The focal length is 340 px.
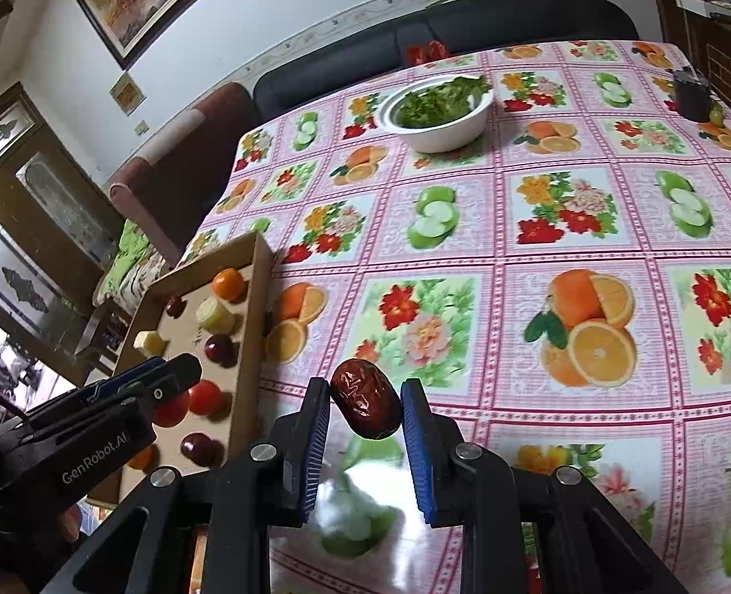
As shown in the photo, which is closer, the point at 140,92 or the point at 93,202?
the point at 140,92

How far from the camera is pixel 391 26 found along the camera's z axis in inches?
44.95

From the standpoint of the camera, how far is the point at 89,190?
7.692ft

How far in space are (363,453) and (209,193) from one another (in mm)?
1569

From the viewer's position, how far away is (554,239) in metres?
0.236

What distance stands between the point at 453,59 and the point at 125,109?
8.585 ft

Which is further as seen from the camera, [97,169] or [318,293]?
[97,169]

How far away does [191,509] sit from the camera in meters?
0.060

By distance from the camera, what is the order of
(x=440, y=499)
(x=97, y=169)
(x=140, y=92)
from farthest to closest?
(x=97, y=169)
(x=140, y=92)
(x=440, y=499)

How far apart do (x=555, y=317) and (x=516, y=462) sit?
98 mm

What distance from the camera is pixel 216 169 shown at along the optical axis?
1.477 meters

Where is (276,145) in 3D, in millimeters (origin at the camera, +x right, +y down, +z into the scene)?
(-160, -274, 554)

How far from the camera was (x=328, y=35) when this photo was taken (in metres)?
1.338

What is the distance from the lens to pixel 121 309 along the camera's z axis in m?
1.668

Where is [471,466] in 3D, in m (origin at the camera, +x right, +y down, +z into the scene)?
(0.026, 0.041, 0.072)

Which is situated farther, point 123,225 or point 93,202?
point 123,225

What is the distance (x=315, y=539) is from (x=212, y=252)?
332 millimetres

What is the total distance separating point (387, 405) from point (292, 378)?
6.44 inches

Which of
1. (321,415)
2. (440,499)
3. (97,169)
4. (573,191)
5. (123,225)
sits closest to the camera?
(440,499)

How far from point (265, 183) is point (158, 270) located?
1.406 meters

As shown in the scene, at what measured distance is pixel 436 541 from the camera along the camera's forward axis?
0.474 feet

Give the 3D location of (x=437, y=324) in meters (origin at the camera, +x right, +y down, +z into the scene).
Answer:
(0.051, 0.019, 0.237)

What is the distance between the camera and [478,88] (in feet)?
1.064
